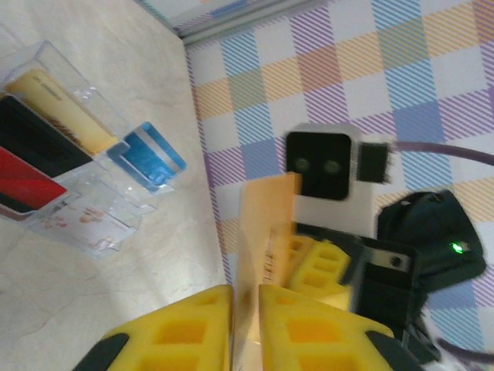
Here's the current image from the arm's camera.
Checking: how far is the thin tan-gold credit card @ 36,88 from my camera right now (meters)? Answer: 0.232 meters
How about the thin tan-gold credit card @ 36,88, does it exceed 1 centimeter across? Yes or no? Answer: yes
